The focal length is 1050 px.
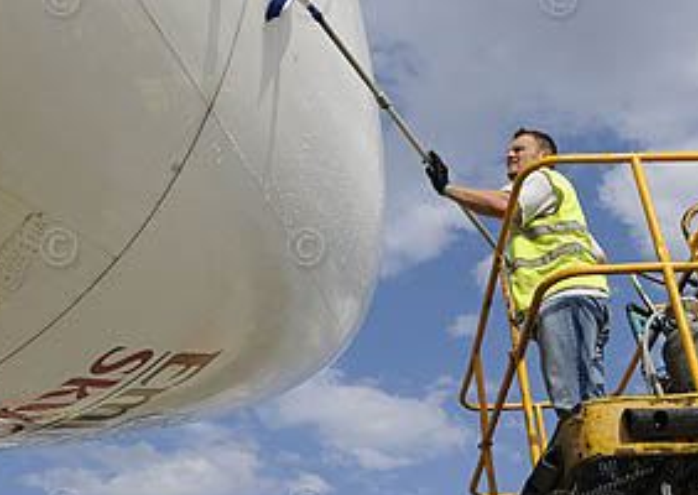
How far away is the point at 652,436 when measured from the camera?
4.12 meters

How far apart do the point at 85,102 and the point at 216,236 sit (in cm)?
122

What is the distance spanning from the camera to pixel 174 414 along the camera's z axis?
23.0ft

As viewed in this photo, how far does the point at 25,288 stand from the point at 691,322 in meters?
3.21

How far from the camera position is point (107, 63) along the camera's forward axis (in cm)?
349

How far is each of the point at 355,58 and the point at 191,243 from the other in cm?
158

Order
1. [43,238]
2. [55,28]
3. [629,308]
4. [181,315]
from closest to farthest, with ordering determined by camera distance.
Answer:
1. [55,28]
2. [43,238]
3. [181,315]
4. [629,308]

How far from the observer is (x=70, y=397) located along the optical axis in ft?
17.6

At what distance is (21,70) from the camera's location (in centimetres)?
327

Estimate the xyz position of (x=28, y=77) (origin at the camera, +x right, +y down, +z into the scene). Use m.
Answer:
(-1.02, -0.54, 3.30)

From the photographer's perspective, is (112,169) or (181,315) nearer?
(112,169)

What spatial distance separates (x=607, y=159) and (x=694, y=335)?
967 mm

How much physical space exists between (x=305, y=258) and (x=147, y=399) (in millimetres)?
1362

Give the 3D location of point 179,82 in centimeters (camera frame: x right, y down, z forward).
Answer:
(-62, -60, 382)

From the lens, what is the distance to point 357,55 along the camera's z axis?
18.5 feet

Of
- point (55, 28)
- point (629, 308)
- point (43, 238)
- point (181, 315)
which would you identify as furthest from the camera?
point (629, 308)

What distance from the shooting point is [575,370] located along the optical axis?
5327mm

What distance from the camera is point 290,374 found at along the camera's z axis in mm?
7359

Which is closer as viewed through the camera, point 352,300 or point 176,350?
point 176,350

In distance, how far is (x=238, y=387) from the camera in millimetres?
6861

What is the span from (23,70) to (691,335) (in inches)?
129

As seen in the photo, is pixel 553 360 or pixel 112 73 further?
pixel 553 360

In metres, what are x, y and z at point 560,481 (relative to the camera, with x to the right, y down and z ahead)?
(0.88, 0.98, 4.38)
